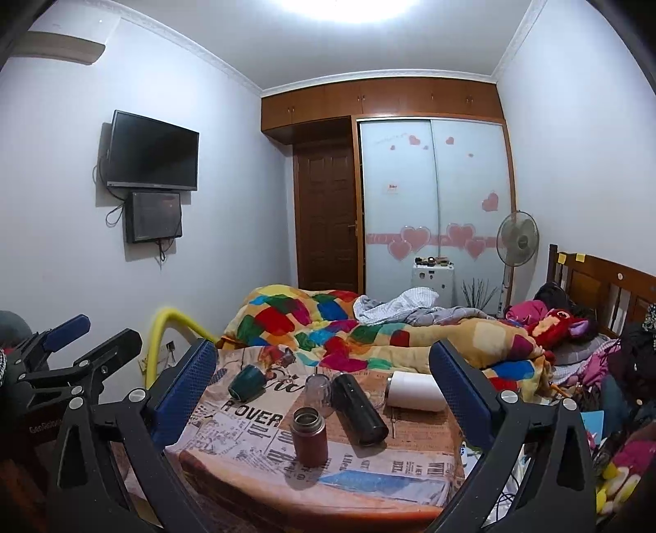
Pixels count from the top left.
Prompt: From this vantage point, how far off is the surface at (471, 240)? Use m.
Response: 2.035 m.

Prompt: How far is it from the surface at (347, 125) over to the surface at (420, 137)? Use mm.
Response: 813 mm.

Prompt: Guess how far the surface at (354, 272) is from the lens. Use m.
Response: 3.106 m.

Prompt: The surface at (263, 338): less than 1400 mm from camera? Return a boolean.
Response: True

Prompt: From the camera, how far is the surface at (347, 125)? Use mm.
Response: 2384 mm.

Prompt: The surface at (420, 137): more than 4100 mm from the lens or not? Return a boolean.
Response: False

